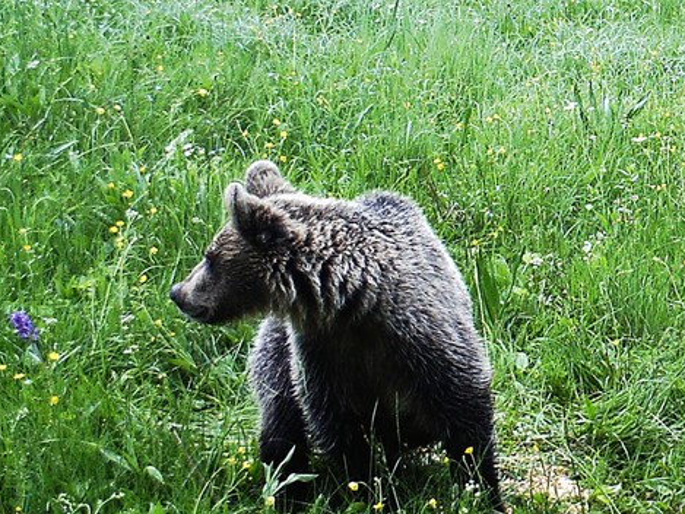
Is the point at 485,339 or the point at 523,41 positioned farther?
the point at 523,41

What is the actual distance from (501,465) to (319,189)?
1.82m

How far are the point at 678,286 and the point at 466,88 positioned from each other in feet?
6.84

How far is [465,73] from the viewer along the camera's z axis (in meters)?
6.42

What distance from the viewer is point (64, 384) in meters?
3.81

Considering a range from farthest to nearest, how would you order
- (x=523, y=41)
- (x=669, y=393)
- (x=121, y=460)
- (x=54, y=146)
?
(x=523, y=41) → (x=54, y=146) → (x=669, y=393) → (x=121, y=460)

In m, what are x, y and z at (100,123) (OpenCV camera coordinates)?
(-1.18, -0.65, 5.53)

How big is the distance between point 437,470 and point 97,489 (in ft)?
3.83

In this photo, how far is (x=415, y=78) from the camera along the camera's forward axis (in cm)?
627

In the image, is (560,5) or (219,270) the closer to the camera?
(219,270)

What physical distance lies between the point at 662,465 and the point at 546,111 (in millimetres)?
2559

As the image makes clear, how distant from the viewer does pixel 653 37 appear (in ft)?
23.2

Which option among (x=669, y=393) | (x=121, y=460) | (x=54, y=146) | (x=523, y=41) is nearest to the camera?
(x=121, y=460)

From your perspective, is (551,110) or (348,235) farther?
(551,110)

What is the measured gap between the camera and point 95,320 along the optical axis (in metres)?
4.30

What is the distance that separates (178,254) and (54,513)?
64.4 inches

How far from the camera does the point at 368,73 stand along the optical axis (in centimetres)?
621

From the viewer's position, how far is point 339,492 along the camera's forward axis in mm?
3935

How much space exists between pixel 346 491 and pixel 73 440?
0.96m

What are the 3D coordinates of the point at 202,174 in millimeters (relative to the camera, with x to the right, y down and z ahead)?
(-638, -375, 5154)

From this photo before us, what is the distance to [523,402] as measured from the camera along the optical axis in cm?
424

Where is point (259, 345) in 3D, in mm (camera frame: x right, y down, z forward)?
(-308, 327, 4144)

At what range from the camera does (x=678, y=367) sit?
4.24 metres
